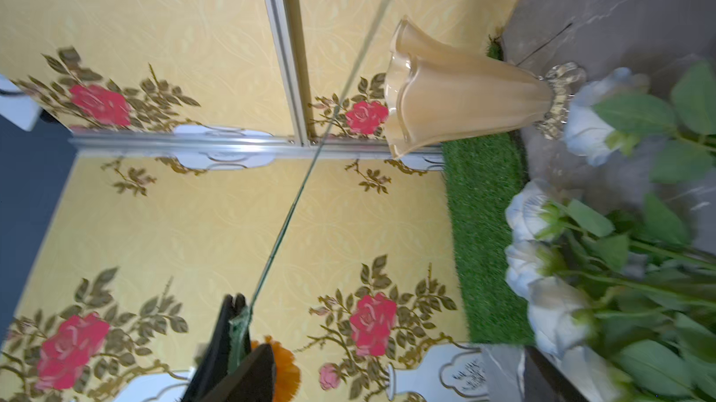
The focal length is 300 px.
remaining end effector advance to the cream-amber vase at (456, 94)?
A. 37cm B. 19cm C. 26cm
C
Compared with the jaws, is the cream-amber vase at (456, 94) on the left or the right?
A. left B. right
B
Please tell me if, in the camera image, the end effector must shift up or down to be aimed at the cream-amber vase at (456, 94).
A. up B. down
A
